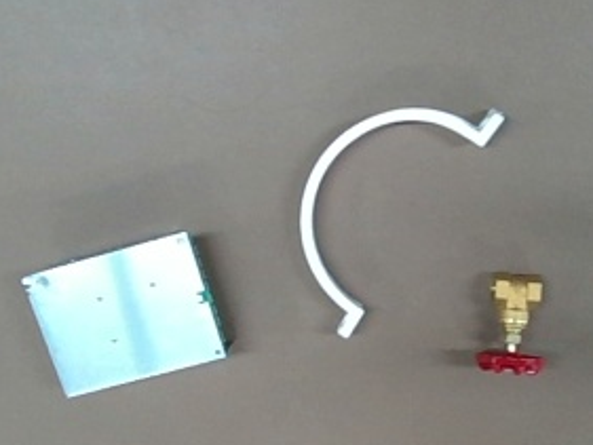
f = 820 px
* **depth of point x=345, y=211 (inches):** 24.5
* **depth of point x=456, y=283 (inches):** 24.5
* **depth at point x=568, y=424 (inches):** 24.9
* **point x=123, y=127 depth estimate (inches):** 24.6
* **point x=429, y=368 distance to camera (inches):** 25.0
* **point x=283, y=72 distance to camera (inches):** 24.1
